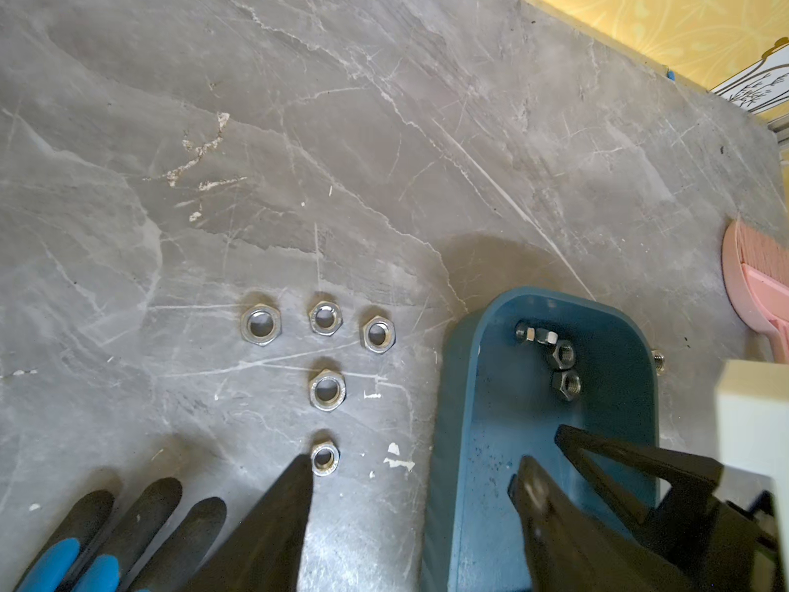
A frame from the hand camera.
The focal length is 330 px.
[INFO] tool tip to the loose nut at (325, 458): 15.0 cm
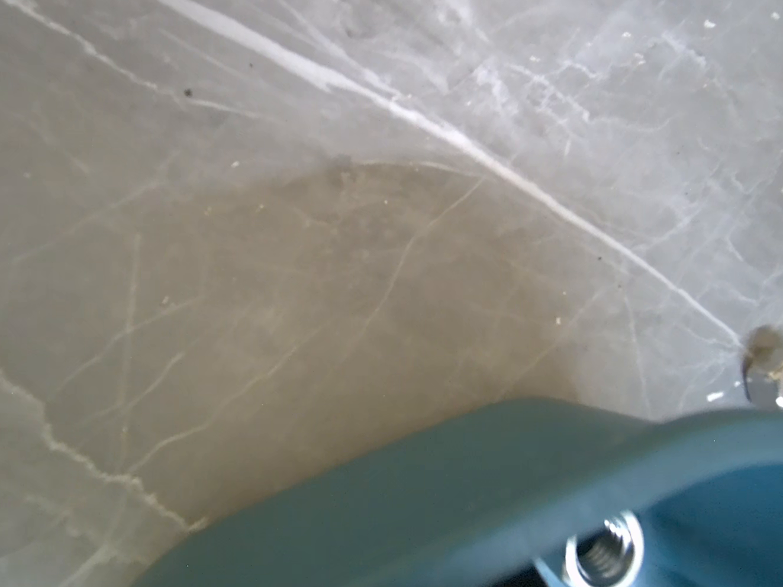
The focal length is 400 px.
[INFO] tool tip to the nut at (602, 557): 5.8 cm
